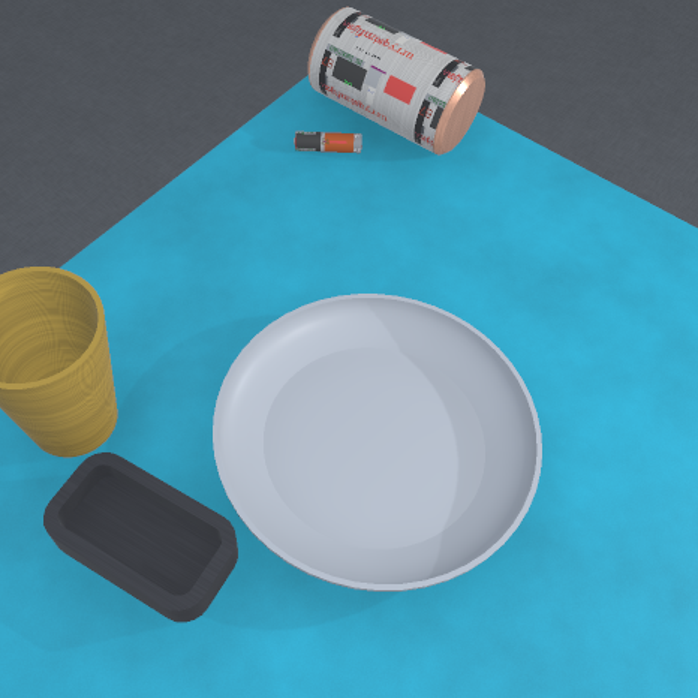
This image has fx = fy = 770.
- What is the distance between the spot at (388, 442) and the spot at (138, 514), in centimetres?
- ~14.8 cm
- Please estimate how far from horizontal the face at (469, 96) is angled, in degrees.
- ~89°
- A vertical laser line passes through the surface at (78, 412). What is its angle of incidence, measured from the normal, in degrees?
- ~84°
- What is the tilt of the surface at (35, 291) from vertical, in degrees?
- ~7°
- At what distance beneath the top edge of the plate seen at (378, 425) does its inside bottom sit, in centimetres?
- ~2.0 cm
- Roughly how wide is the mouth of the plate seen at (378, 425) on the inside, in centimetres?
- ~18.1 cm
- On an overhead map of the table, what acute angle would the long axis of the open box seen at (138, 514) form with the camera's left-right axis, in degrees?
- ~29°
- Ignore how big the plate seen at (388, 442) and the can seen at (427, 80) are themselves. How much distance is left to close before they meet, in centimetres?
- ~14.1 cm
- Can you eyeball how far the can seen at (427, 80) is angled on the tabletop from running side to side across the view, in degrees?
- ~35°
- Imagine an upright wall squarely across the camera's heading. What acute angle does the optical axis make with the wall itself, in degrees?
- ~33°
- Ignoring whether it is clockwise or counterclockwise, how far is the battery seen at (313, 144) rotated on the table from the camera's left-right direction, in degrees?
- ~1°
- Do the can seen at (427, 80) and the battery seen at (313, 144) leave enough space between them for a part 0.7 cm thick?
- yep
